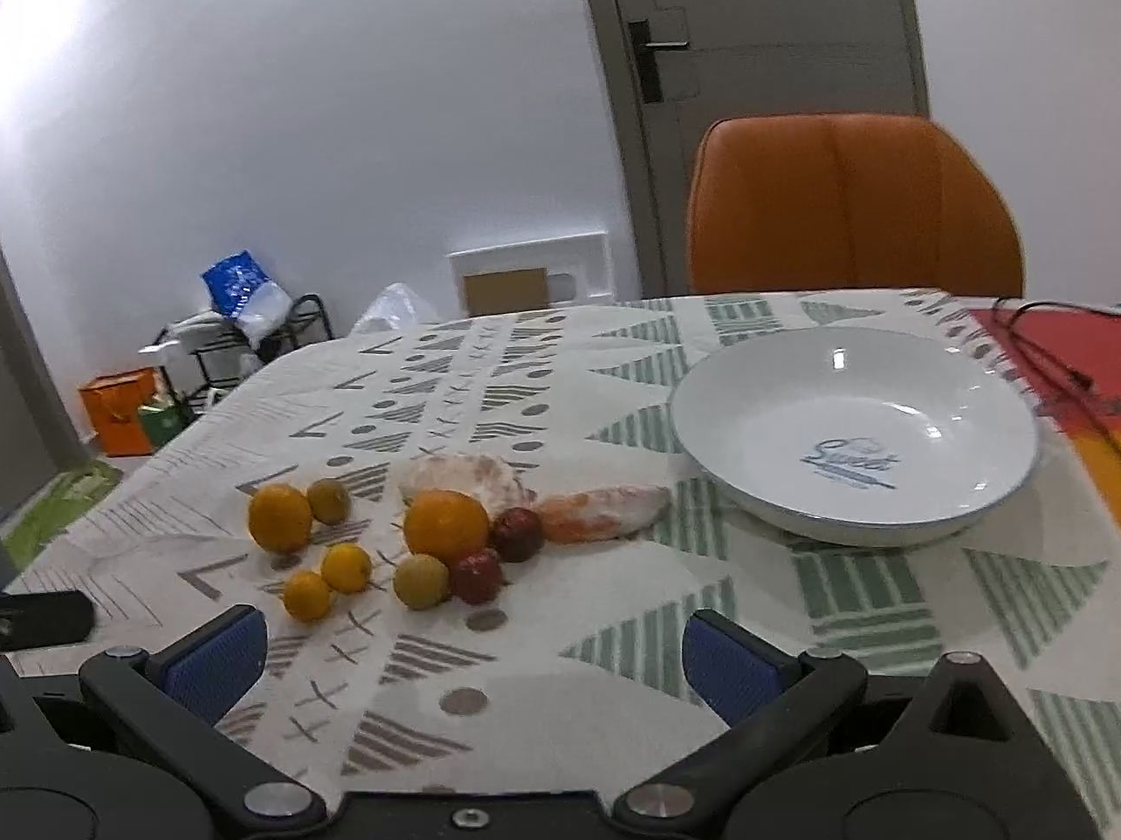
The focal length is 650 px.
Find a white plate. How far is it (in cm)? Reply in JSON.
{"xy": [852, 437], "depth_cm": 32.2}
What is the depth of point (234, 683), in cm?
11.3
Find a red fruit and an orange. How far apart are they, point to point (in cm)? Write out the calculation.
Red fruit: pixel (478, 579), depth ≈ 28.5 cm
Orange: pixel (444, 524), depth ≈ 30.1 cm
Gap across the image ≈ 2.8 cm
Depth gap = 30.1 - 28.5 = 1.6 cm
Straight-line distance = sqrt(gap across the image^2 + depth gap^2) = sqrt(2.8^2 + 1.6^2) = 3.2 cm
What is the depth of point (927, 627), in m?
0.208
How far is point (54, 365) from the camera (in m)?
2.413
